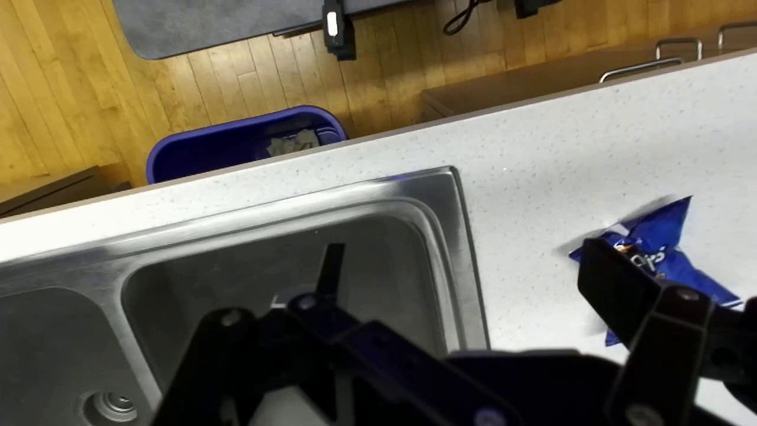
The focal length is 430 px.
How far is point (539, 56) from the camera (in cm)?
124.6
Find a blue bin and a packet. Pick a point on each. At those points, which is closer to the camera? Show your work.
Blue bin: at (236, 126), depth ≈ 81.8 cm
Packet: at (668, 228), depth ≈ 43.4 cm
Comparison: 43.4 < 81.8
Closer to the camera: packet
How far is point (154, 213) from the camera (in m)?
0.458
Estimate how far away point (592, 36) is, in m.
1.234
